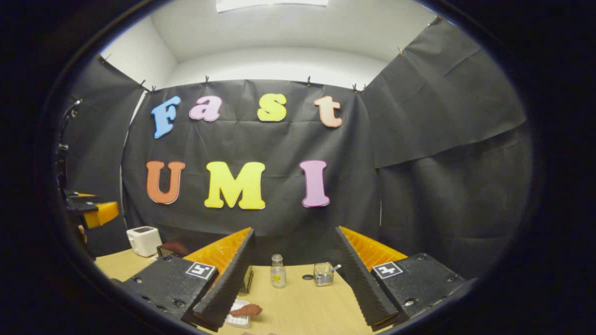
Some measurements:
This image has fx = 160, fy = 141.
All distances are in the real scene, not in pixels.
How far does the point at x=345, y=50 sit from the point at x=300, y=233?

2.670m

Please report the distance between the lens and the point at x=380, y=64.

1.709m

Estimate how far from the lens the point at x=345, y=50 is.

1.727m

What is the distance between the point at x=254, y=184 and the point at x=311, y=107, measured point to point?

0.696m

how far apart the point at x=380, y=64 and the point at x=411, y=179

2.208m

